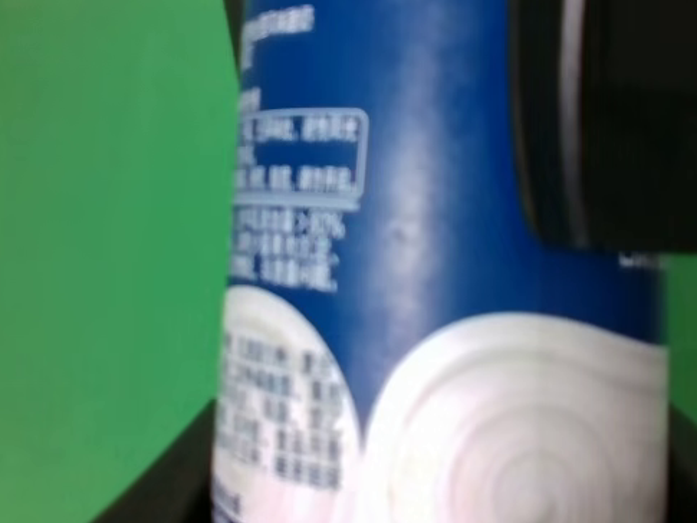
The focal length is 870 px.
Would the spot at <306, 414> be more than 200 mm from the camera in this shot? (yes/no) no
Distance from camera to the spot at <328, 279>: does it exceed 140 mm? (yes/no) no
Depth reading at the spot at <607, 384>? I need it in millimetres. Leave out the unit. 78
